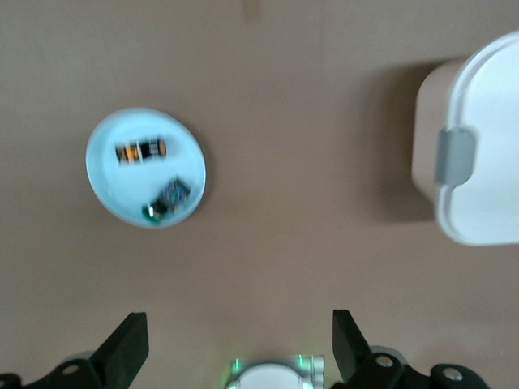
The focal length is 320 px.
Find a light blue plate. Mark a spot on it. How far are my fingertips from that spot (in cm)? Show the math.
Where the fingertips would meet: pixel (242, 316), depth ≈ 16.4 cm
Light blue plate: pixel (123, 186), depth ≈ 51.2 cm
Forward = object depth - fingertip depth = 51.2 - 16.4 = 34.8 cm
Right of the fingertips ≈ -21.6 cm
Down from the fingertips ≈ -8.1 cm
Straight-line distance = √(forward² + right² + down²) = √(34.8² + (-21.6)² + (-8.1)²) = 41.8 cm
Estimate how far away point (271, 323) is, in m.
0.622
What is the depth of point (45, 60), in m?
0.447
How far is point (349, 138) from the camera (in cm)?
49.0
